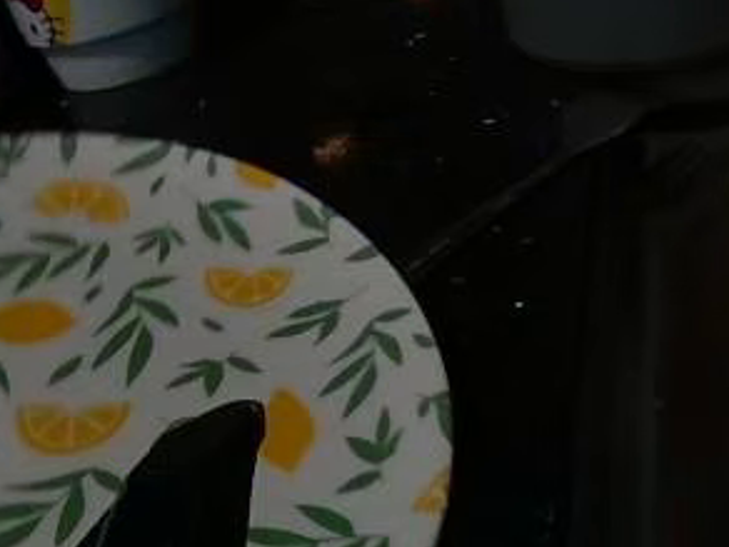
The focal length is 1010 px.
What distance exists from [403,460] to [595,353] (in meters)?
0.06

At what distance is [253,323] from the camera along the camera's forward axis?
254 mm

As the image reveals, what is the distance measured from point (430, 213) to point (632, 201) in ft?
0.21

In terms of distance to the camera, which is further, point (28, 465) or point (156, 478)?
point (28, 465)

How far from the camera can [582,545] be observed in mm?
185

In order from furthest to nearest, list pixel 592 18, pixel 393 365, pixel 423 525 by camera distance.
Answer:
pixel 592 18
pixel 393 365
pixel 423 525

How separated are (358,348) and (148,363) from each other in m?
0.06

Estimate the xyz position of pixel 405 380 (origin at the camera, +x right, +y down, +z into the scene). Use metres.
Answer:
(0.009, 0.023, 0.218)

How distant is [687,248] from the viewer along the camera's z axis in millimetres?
326

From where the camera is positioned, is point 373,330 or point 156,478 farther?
point 373,330

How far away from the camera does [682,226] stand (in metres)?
0.33

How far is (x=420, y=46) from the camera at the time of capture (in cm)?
40.9

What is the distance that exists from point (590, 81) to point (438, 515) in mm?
203

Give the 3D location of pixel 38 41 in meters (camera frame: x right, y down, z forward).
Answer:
(-0.142, -0.101, 0.450)

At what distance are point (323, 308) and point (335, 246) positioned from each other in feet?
0.07

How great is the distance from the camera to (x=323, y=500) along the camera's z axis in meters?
0.20

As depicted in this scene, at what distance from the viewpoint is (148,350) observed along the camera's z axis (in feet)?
0.84

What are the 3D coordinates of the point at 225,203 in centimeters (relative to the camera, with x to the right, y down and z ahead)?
(-4.0, -2.0, 29.3)

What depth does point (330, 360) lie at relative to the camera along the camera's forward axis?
23.3 centimetres

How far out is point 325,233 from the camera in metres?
0.27

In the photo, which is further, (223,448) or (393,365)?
(393,365)

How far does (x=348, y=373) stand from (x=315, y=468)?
2.8cm

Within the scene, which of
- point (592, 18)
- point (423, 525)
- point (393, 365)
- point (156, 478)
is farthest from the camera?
point (592, 18)
